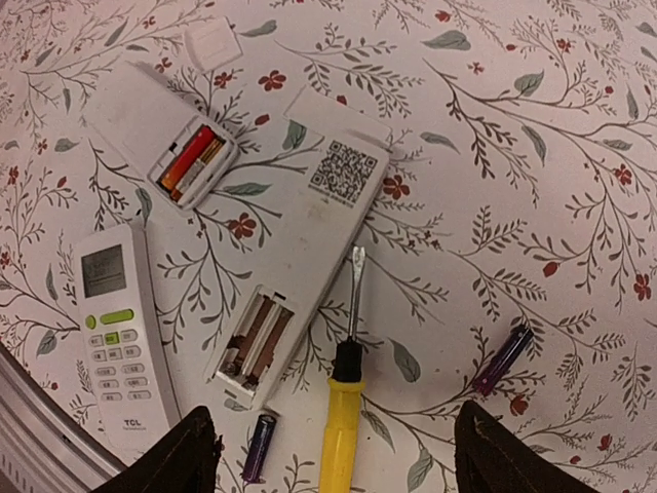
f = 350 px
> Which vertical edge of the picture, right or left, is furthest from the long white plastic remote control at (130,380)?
right
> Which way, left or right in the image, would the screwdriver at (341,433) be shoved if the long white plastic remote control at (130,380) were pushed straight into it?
right
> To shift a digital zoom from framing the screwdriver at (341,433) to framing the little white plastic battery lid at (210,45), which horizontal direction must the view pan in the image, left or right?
left
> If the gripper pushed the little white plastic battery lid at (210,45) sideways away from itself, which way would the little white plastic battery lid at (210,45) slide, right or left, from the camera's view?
left
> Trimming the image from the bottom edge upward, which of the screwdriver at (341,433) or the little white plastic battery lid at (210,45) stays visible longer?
the little white plastic battery lid
